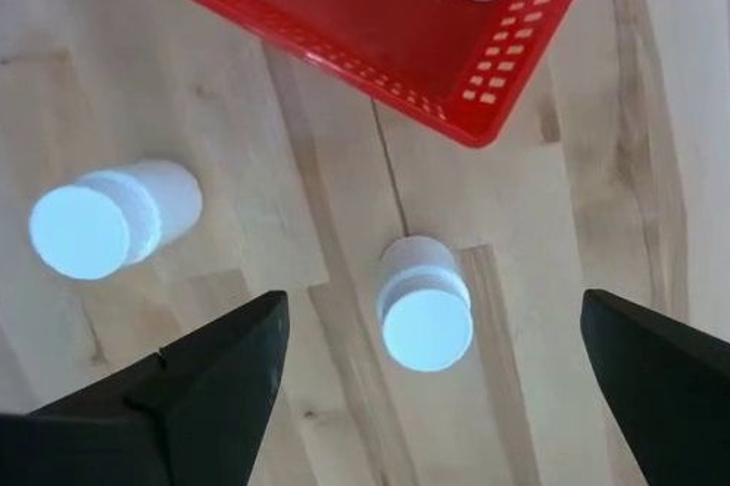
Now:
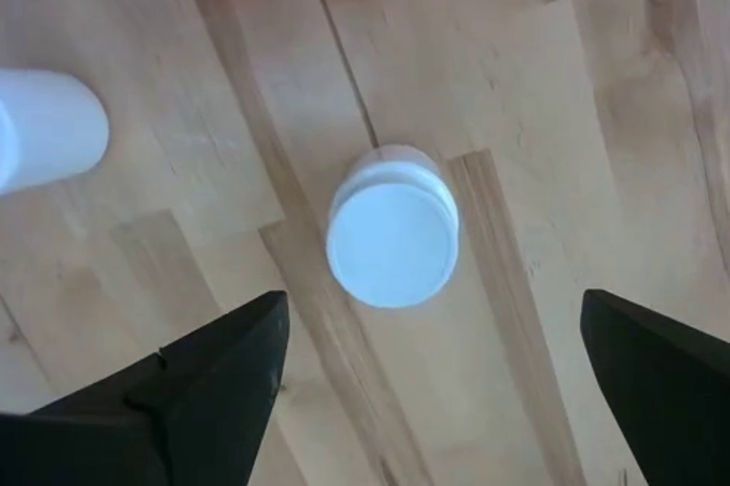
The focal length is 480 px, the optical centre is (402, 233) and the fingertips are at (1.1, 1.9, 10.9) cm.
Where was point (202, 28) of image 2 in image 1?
[285, 139]
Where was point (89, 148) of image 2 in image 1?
[186, 217]
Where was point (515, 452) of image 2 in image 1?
[491, 479]
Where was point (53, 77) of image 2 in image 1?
[168, 166]
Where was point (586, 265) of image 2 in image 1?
[556, 336]
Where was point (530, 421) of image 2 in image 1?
[505, 455]
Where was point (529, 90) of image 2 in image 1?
[525, 205]
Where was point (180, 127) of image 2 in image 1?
[257, 208]
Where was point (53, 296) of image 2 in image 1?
[135, 327]
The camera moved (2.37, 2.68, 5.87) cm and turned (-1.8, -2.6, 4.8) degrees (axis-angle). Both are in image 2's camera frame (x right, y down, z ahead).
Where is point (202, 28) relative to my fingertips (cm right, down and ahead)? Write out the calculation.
Match in image 1: (285, 139)
Lens distortion: small
Without the rotation = (285, 139) rotated by (1.8, 2.6, -4.8) degrees = (299, 134)
Disparity in y = 134 - 28 = 106 px
Pixels from centre = 134 - 233 = -99 px
Depth = (focal length * move down - pixels from centre * move ahead) / disparity = (480 * 2.68 - (-99) * 5.87) / 106 = (1286.4 - (-581.13)) / 106 = 1867.53 / 106 = 17.6 cm
Right of the camera = (x - centre x) * depth / focal length = (202 - 402) * 17.6 / 480 = -7.3 cm
Down from the camera = (y - centre y) * depth / focal length = (28 - 233) * 17.6 / 480 = -7.5 cm
From the fingertips = (right, down, depth) - fingertips = (-7.3, -7.5, 17.6) - (1.1, 1.9, 10.9) = (-8.4, -9.4, 6.7) cm
Between the fingers? no
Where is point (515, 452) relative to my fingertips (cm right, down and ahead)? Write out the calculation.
Match in image 1: (491, 479)
Lens distortion: small
Without the rotation = (491, 479) rotated by (1.8, 2.6, -4.8) degrees = (532, 454)
Disparity in x = 532 - 515 = 17 px
Pixels from centre = 532 - 402 = 130 px
Depth = (focal length * move right - pixels from centre * move ahead) / disparity = (480 * 2.37 - 130 * 5.87) / 17 = (1137.6 - 763.1) / 17 = 374.5 / 17 = 22.0 cm
Right of the camera = (x - centre x) * depth / focal length = (515 - 402) * 22.0 / 480 = 5.2 cm
Down from the camera = (y - centre y) * depth / focal length = (452 - 233) * 22.0 / 480 = 10.0 cm
From the fingertips = (right, down, depth) - fingertips = (5.2, 10.0, 22.0) - (1.1, 1.9, 10.9) = (4.1, 8.1, 11.1) cm
Between the fingers? no
